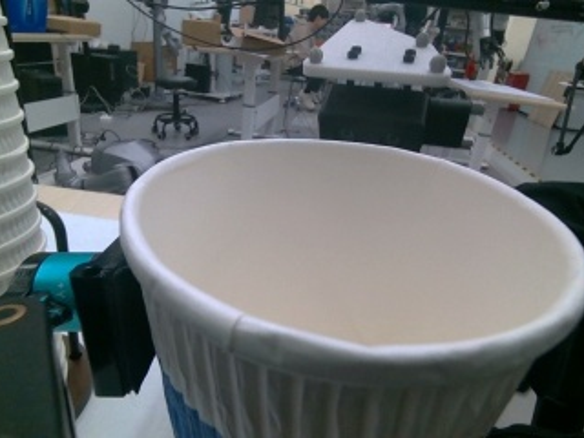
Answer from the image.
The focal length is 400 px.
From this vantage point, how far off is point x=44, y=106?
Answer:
2.18 m
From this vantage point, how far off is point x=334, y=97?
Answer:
0.16 m
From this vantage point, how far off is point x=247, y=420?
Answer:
0.06 m
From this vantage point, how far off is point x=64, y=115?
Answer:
2.37 m
